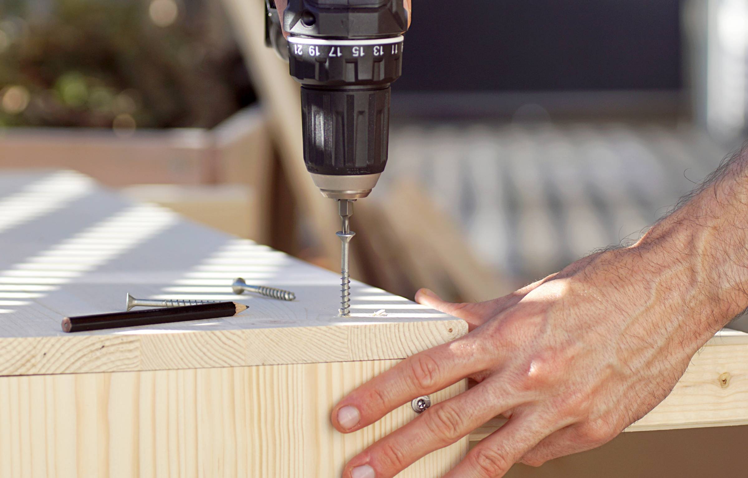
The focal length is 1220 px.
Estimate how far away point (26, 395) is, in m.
0.60
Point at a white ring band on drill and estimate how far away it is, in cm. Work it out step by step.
Position in the image: (345, 41)
Endpoints: (288, 41), (405, 38)
Size in the image = sqrt((405 - 288)**2 + (41 - 38)**2) = 117 px
Actual size ~ 5.6 cm
Depth = focal length * actual size / size in the image = 1220 * 5.6 / 117 = 58.4 cm
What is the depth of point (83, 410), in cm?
60.7
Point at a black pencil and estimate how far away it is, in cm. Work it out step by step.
Position in the image: (150, 317)
Endpoints: (62, 325), (246, 306)
Size in the image = sqrt((246 - 62)**2 + (325 - 306)**2) = 185 px
Actual size ~ 9.3 cm
Depth = focal length * actual size / size in the image = 1220 * 9.3 / 185 = 61.3 cm
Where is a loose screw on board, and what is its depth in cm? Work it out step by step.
Position in the image: (162, 302)
Endpoints: (125, 303), (220, 301)
Size in the image = sqrt((220 - 125)**2 + (303 - 301)**2) = 95 px
Actual size ~ 5.0 cm
Depth = focal length * actual size / size in the image = 1220 * 5.0 / 95 = 64.2 cm
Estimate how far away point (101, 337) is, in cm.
59.7
